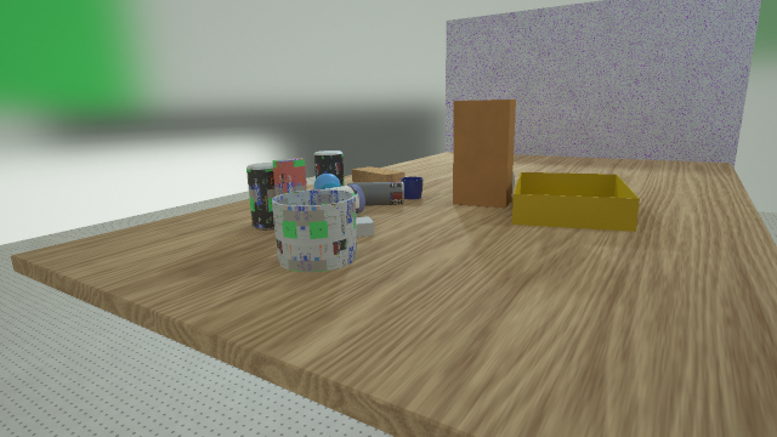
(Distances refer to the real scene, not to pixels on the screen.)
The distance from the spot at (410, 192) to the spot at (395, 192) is 84 mm.
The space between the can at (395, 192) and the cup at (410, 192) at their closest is 26 mm.
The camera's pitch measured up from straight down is 76°.
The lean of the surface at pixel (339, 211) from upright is 0°.
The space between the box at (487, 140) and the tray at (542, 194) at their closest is 14 mm.
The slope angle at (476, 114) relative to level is 90°.
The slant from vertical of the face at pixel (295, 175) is 0°.
